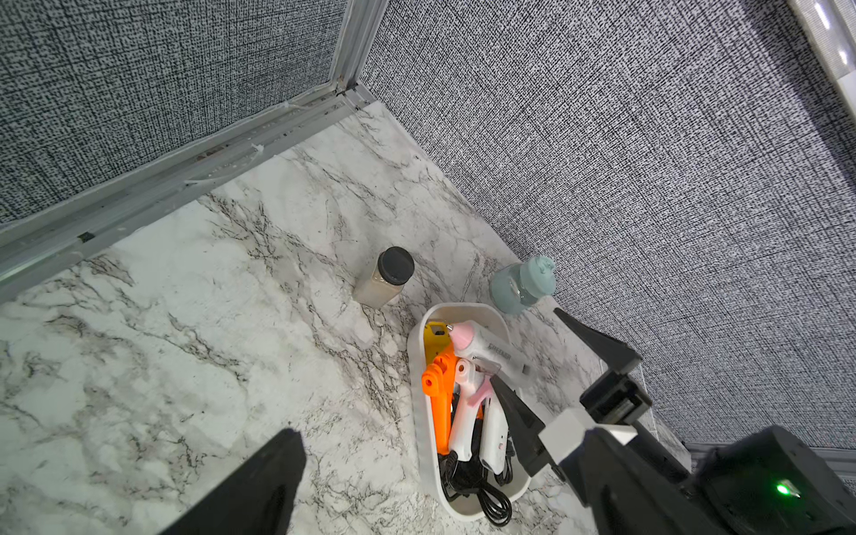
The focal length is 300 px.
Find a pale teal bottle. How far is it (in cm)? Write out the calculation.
Location: (521, 283)
Endpoints: (492, 299), (553, 273)
Span in the image = √((553 − 492)² + (299 − 273)²) = 66 px
True span ≈ 11.3 cm
Distance = focal length × true span / span in the image = 300 × 11.3 / 66 = 51.4 cm
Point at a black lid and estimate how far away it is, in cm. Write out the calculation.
Location: (393, 261)
Endpoints: (385, 250), (406, 281)
Span in the image = √((406 − 385)² + (281 − 250)²) = 37 px
True span ≈ 4.2 cm
Distance = focal length × true span / span in the image = 300 × 4.2 / 37 = 34.1 cm
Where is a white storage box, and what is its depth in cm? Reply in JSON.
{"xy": [453, 313], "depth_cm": 44.6}
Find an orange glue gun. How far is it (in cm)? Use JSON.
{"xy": [438, 377], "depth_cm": 34.0}
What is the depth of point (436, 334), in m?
0.434
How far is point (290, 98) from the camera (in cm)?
50.8
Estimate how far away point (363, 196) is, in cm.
48.3
